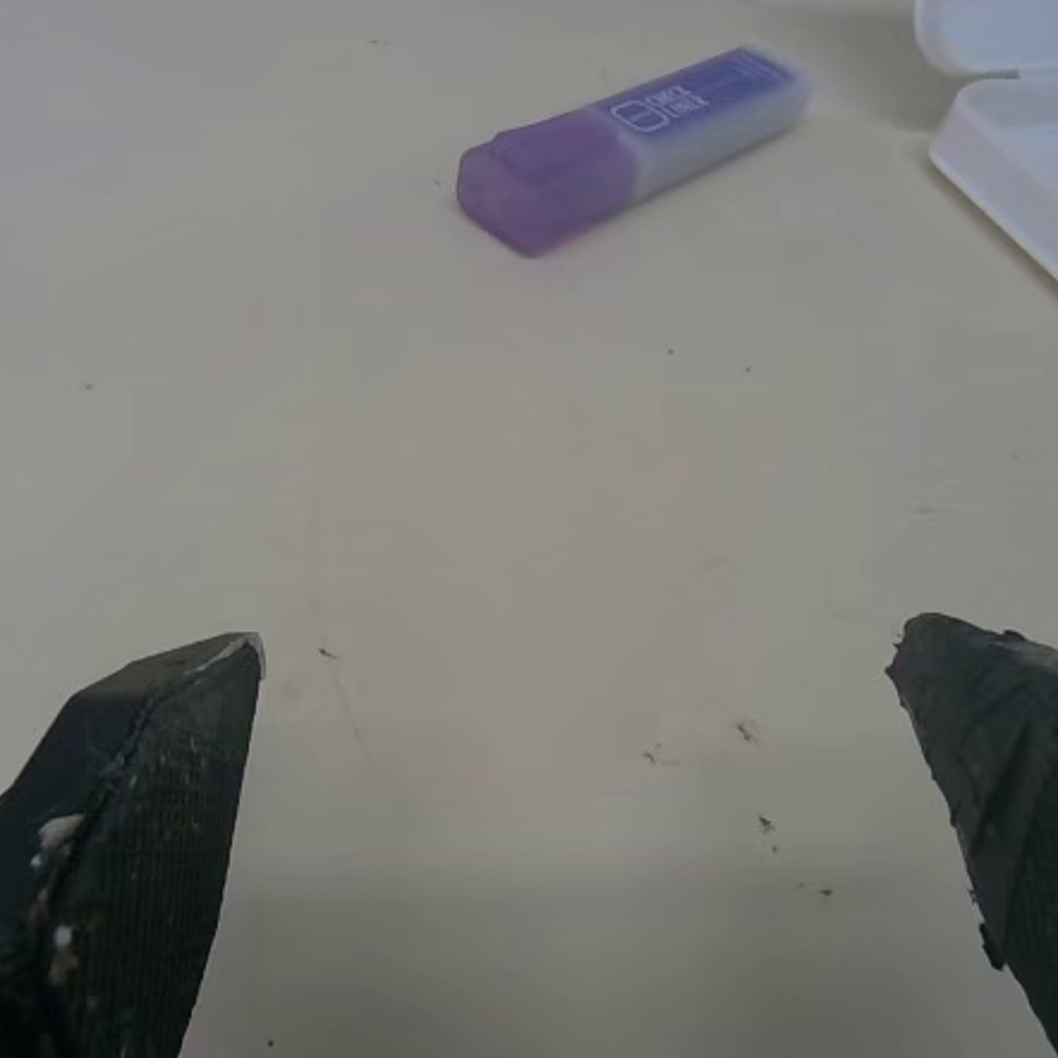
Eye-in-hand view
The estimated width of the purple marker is twenty-six millimetres.
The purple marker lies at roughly two hundred eleven millimetres from the camera.
